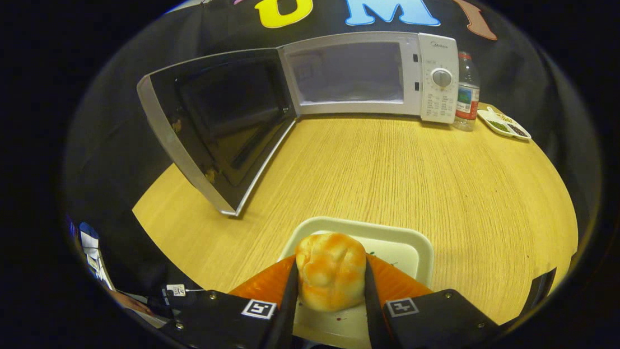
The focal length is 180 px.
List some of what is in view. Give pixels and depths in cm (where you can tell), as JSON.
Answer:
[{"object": "wooden table", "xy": [405, 167], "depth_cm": 25.4}, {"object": "bread roll", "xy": [331, 277], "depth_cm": 10.2}, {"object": "water bottle", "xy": [466, 92]}, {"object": "pale tray", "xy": [410, 246], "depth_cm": 15.7}, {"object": "microwave", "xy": [359, 75], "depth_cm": 33.8}, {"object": "small divided dish", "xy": [504, 122]}]

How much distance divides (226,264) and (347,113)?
45.9 centimetres

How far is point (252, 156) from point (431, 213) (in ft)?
0.893

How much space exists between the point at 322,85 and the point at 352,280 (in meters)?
0.439

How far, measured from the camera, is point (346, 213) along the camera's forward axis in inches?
8.66

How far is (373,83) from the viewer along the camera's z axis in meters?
0.340

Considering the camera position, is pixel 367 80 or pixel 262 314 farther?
pixel 367 80

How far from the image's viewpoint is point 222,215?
280 millimetres

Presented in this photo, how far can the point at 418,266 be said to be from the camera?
136 mm

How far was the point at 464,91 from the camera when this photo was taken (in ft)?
0.759

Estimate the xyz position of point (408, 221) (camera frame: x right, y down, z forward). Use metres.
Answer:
(0.113, 0.062, 0.183)

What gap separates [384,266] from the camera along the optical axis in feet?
0.358

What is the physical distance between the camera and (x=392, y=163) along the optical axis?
0.875 feet

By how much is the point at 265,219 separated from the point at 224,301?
0.186 m

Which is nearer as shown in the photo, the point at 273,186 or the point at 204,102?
the point at 204,102

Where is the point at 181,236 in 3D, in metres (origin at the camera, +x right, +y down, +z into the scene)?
(-0.250, 0.125, 0.265)

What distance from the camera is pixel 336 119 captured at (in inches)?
17.70

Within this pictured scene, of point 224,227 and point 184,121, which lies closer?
point 184,121
